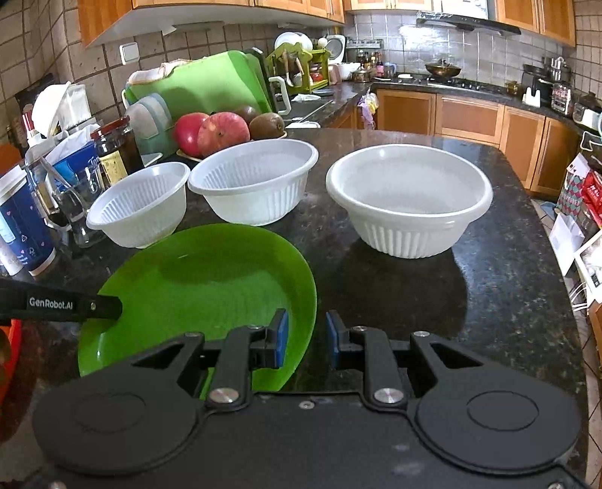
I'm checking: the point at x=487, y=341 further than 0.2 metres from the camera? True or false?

False

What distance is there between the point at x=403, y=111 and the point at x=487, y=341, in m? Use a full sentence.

The actual distance between the point at x=403, y=111 and the point at x=487, y=341 is close to 2.346 metres.

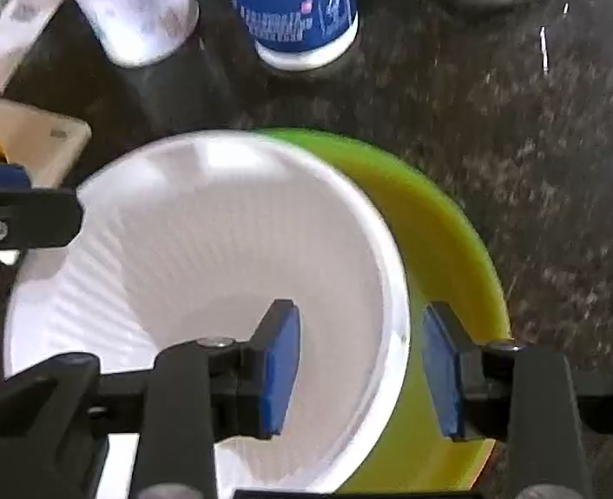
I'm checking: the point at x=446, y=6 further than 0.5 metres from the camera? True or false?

False

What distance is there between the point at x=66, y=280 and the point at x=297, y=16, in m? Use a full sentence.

The actual distance between the point at x=66, y=280 and the point at x=297, y=16 is close to 0.177 metres.

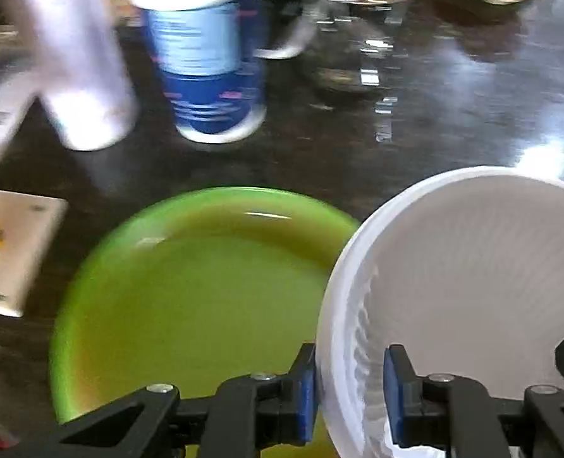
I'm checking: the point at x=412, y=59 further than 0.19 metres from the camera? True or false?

True

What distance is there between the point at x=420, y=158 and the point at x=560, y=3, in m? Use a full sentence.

The actual distance between the point at x=420, y=158 and the point at x=560, y=3 is close to 0.353 metres.

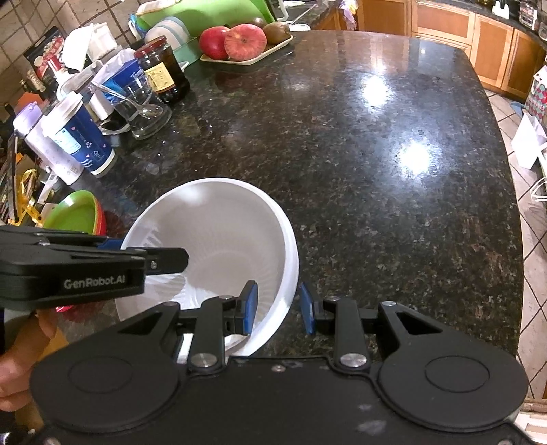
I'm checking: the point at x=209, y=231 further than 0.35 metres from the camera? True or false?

False

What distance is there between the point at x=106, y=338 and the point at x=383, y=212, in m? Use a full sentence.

The actual distance between the point at x=106, y=338 and the point at x=383, y=212 is close to 0.218 metres.

